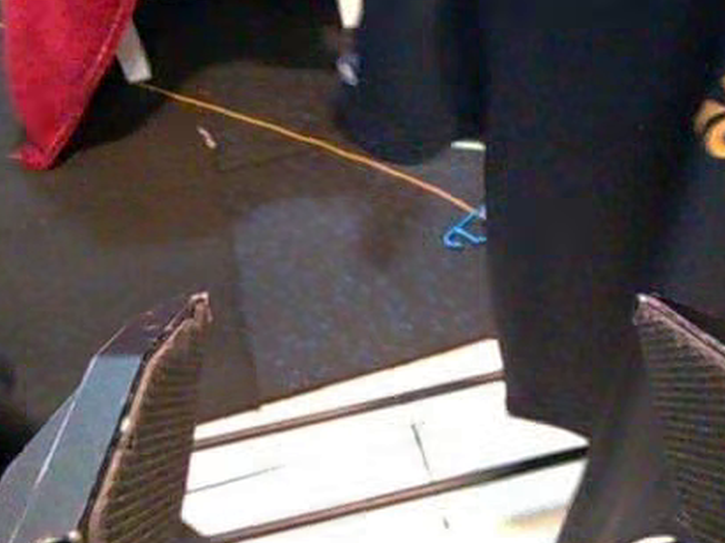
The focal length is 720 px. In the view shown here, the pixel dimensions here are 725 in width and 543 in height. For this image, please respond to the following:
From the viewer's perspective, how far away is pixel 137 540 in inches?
3.14

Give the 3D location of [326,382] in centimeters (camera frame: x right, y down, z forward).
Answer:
(-5.4, 16.5, 108.7)

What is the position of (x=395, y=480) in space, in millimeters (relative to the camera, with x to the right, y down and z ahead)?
(44, 280, 987)

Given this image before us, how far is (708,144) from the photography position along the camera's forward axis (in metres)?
0.319

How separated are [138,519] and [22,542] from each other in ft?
0.044

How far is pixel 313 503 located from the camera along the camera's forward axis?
979mm

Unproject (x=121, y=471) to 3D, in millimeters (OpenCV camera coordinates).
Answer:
(-26, 21, 77)

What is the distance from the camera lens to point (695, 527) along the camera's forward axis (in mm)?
95

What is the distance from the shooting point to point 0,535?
72 mm

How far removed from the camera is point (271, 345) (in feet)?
3.734

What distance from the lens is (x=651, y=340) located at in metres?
0.113

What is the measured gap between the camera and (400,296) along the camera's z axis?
1.182 metres

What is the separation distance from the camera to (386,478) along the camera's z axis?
0.988m
